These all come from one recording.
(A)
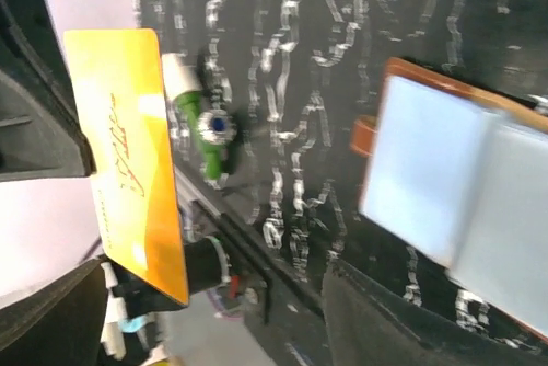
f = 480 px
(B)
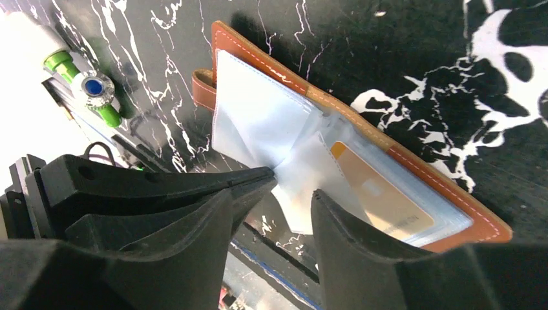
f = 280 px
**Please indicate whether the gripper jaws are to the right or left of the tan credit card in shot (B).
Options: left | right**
left

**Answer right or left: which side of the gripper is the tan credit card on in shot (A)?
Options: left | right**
left

